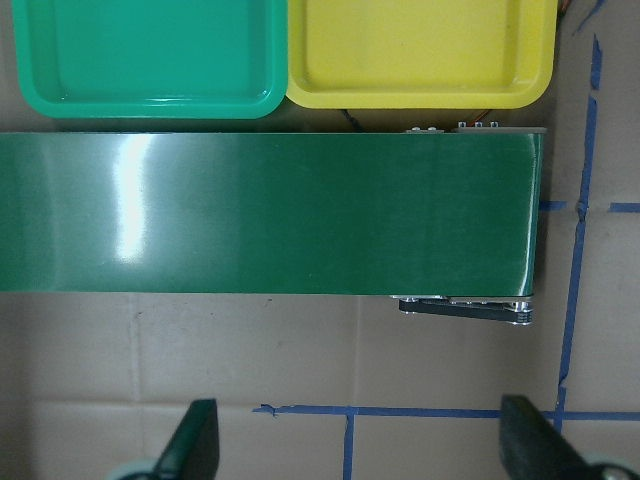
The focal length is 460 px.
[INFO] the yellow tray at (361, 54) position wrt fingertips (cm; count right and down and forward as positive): (3, -22, 32)
